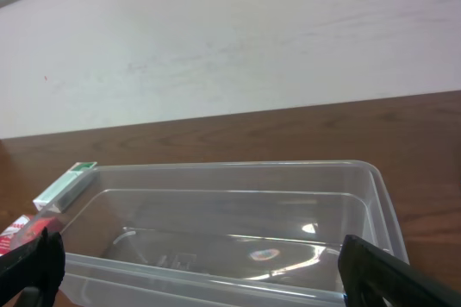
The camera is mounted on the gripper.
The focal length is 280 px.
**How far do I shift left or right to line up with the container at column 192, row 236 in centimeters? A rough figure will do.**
left by 1 cm

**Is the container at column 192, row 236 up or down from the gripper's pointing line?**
down

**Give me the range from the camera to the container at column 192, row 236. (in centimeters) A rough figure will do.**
34 cm

